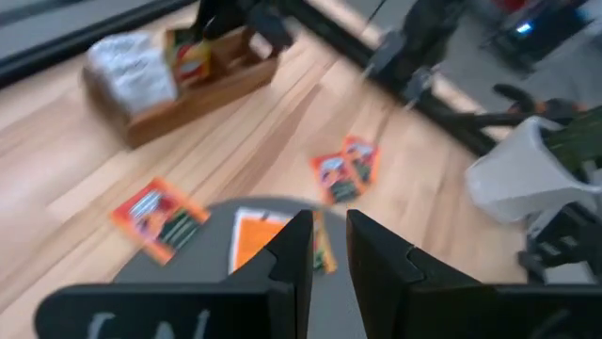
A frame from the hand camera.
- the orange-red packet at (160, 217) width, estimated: 7.3 cm
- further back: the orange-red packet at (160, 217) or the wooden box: the wooden box
